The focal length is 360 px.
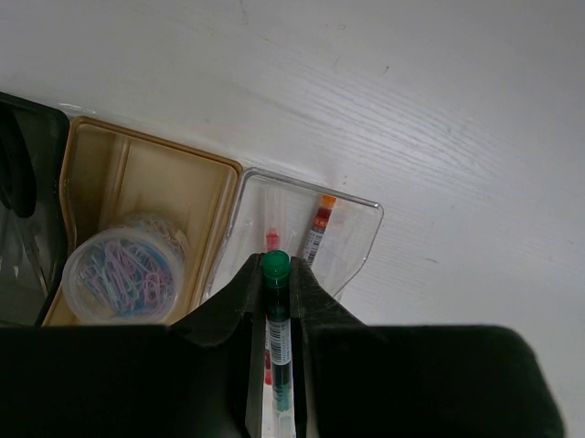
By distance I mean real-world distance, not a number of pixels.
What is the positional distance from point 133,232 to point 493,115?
0.829 feet

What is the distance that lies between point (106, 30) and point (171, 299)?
161 millimetres

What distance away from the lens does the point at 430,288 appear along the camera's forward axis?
11.19 inches

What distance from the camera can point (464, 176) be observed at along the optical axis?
0.869 ft

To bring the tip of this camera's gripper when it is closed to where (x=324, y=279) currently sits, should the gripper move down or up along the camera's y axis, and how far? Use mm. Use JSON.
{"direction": "down", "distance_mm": 25}

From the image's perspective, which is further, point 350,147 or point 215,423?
point 350,147

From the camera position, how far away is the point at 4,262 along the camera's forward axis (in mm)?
226

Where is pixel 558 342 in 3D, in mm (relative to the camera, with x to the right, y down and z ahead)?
(238, 107, 320)

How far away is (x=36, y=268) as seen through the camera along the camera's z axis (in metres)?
0.230

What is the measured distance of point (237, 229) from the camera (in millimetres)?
246

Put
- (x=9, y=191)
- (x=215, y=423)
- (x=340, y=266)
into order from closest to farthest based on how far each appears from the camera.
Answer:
(x=215, y=423), (x=9, y=191), (x=340, y=266)

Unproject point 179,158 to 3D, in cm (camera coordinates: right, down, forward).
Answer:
(-7.4, -4.2, 22.9)

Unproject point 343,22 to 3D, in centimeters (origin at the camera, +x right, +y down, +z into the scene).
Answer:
(3.1, -12.8, 22.5)

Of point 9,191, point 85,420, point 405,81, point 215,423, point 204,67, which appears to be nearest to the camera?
point 85,420

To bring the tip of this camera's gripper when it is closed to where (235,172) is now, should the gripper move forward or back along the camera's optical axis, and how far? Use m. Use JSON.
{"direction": "forward", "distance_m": 0.086}

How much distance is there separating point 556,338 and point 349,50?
12.08 inches

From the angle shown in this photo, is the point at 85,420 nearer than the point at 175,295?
Yes

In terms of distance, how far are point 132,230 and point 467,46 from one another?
0.803 feet

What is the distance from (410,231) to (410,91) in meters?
0.100

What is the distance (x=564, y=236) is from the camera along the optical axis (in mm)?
293

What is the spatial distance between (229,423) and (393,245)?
22.3 centimetres

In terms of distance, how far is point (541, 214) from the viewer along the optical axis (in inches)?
11.19

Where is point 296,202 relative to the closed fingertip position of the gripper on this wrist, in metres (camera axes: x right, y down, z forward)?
(0.007, -0.032, 0.099)

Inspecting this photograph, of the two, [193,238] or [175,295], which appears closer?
[175,295]

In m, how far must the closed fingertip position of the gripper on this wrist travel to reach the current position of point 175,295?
0.084

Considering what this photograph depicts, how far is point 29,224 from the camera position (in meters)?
0.222

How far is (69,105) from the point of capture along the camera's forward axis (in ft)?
0.696
